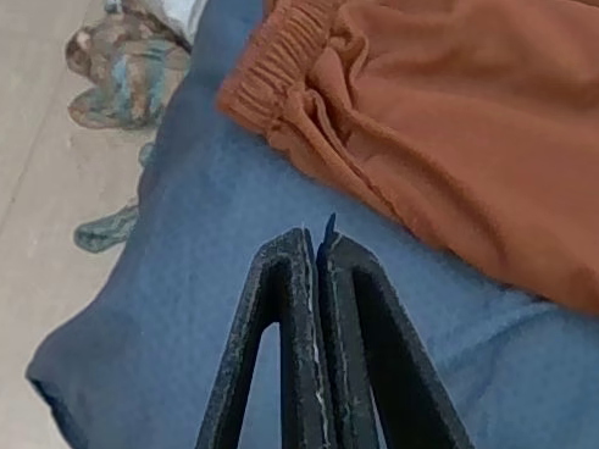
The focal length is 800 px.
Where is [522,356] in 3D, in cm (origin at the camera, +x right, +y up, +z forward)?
(12.3, -7.4, 44.6)

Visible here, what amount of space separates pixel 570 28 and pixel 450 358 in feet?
0.760

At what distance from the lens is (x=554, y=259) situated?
1.510 ft

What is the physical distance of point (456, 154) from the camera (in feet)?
1.561

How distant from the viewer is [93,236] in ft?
3.688

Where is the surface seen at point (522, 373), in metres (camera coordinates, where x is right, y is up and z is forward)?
(0.122, -0.083, 0.443)

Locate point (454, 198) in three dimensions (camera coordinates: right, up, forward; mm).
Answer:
(87, 14, 463)

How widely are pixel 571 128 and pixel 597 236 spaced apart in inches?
2.82

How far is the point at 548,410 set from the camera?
43.8 cm

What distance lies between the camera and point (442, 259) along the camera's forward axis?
45.7cm

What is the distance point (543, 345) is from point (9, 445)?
739mm

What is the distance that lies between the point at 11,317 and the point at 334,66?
28.83 inches

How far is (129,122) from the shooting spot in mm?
1239

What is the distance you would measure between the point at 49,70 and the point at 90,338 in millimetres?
914

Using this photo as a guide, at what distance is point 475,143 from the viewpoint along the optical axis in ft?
1.586

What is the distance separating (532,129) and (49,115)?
917 millimetres

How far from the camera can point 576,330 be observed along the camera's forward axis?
456mm

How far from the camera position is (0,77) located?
126.6 cm
